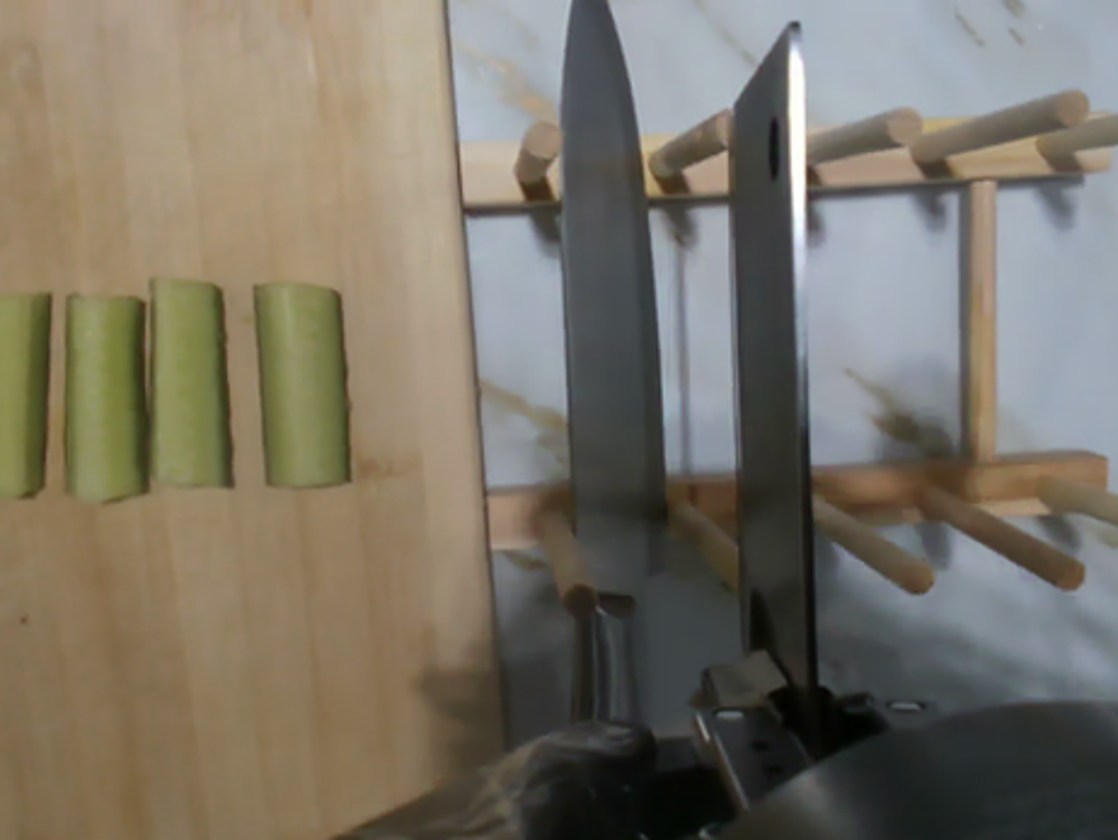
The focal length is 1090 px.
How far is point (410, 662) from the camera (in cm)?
35.8
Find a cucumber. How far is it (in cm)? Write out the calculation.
Pixel: (301, 359)
Edges: (297, 285), (309, 485)
Size in the image = √((309 − 297)² + (485 − 285)²) = 200 px
Real size ≈ 6.0 cm
Depth = focal length × real size / size in the image = 1090 × 6.0 / 200 = 32.7 cm
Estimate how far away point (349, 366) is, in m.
0.343
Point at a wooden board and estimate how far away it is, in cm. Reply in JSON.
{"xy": [151, 681], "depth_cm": 35.1}
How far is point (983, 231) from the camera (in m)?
0.364
